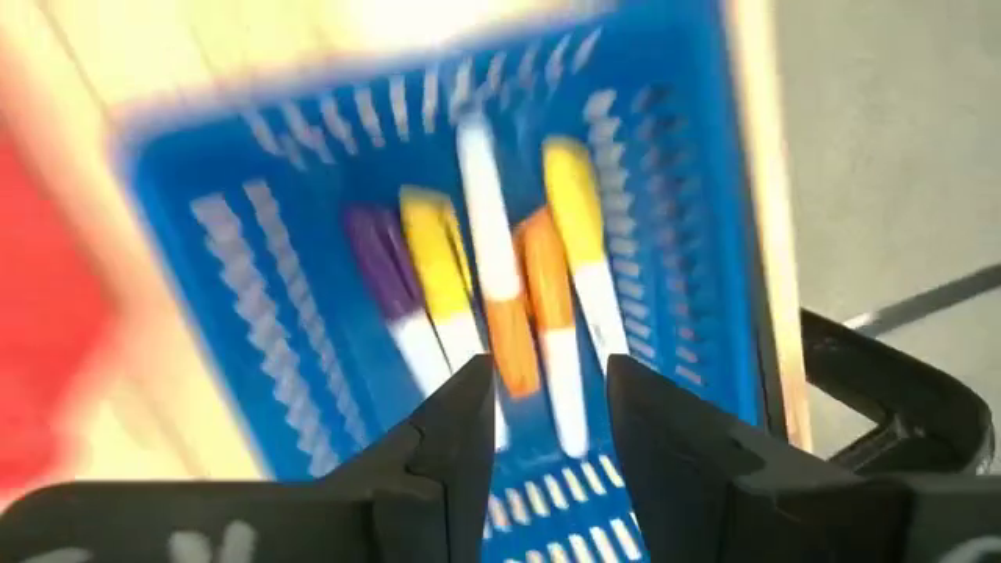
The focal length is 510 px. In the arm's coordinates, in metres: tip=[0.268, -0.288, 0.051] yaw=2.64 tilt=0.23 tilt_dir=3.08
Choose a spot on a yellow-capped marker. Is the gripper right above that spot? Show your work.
Yellow-capped marker: at (435, 251)
Where the gripper would land: (505, 306)
Error right in the picture ≈ -0.020 m
Error up in the picture ≈ 0.018 m
Picture right, in the arm's axes = (cos(yaw), sin(yaw)) = (cos(2.64), sin(2.64)) = (-0.877, 0.481)
Picture up, in the arm's axes = (-sin(yaw), cos(yaw)) = (-0.481, -0.877)
Move = error right · picture right + error up · picture up = -0.020 · (-0.877, 0.481) + 0.018 · (-0.481, -0.877) = (0.009, -0.025) m
New position = tip + move = (0.268, -0.288) + (0.009, -0.025) = (0.277, -0.313) m
Distance to move = √(0.009² + (-0.025)²) = 0.027 m
Lined up (within 0.02 m)? 0.027 ≥ 0.02, so no
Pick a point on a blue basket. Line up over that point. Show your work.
Blue basket: at (244, 179)
Where the gripper would land: (505, 306)
Error right in the picture ≈ -0.065 m
Error up in the picture ≈ 0.040 m
Picture right, in the arm's axes = (cos(yaw), sin(yaw)) = (cos(2.64), sin(2.64)) = (-0.877, 0.481)
Picture up, in the arm's axes = (-sin(yaw), cos(yaw)) = (-0.481, -0.877)
Move = error right · picture right + error up · picture up = -0.065 · (-0.877, 0.481) + 0.040 · (-0.481, -0.877) = (0.038, -0.066) m
New position = tip + move = (0.268, -0.288) + (0.038, -0.066) = (0.306, -0.354) m
Distance to move = √(0.038² + (-0.066)²) = 0.076 m
Lined up already (within 0.02 m)? 0.076 ≥ 0.02, so no
